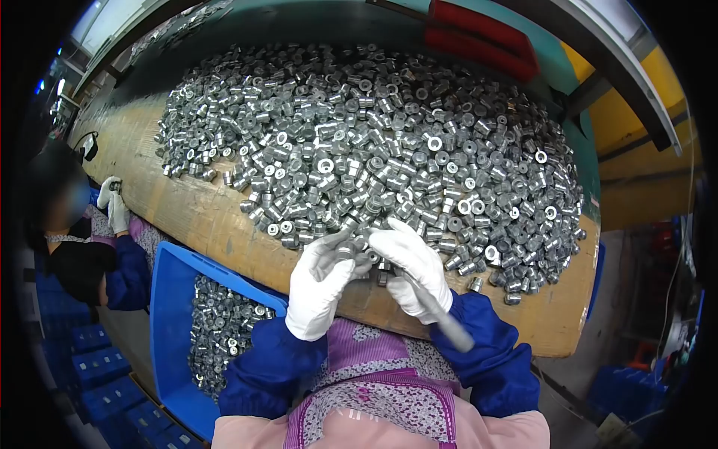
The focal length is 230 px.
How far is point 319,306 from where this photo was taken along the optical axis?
23.9 cm

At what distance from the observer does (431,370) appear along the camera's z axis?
373mm

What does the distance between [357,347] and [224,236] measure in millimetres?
323

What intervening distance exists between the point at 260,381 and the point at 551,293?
535mm

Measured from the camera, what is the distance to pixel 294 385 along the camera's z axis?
0.30 metres

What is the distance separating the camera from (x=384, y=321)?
1.147 ft

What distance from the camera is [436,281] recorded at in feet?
0.78

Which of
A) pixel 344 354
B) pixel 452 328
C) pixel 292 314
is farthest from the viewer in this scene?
pixel 344 354

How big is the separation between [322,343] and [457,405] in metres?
0.22

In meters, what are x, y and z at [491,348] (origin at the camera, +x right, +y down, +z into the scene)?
(0.177, 0.161, 0.247)

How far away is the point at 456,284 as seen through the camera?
345 millimetres

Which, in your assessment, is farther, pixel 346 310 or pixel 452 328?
pixel 346 310

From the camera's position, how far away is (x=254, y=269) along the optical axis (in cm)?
36.2

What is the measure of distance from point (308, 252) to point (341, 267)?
0.04 metres

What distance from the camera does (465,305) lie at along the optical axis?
28.7cm

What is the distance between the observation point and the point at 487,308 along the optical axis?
10.89 inches

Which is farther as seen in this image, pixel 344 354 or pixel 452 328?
pixel 344 354

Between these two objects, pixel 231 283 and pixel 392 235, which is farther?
pixel 231 283

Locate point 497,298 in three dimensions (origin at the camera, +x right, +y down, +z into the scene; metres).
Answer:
(0.235, 0.117, 0.336)

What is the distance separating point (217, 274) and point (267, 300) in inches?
4.37

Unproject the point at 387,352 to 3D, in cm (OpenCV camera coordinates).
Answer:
(4.6, 22.1, 37.5)

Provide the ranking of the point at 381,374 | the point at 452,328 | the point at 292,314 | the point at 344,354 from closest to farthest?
the point at 452,328
the point at 292,314
the point at 381,374
the point at 344,354

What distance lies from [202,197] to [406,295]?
0.43 metres
